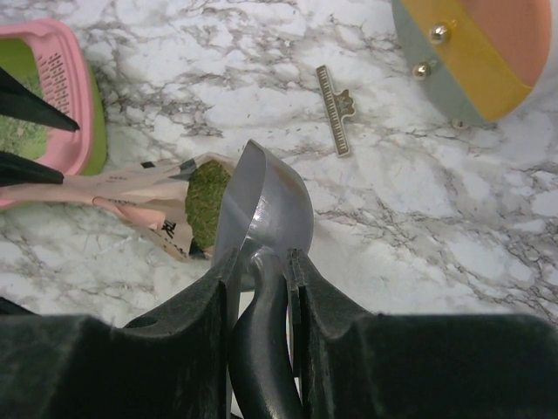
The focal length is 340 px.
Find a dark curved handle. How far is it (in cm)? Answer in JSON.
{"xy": [262, 379], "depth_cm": 8.6}
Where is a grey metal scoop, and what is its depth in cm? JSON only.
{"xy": [266, 217], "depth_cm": 16.2}
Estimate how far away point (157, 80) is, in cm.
58.4
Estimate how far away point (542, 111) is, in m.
0.482
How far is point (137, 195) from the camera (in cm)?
30.0
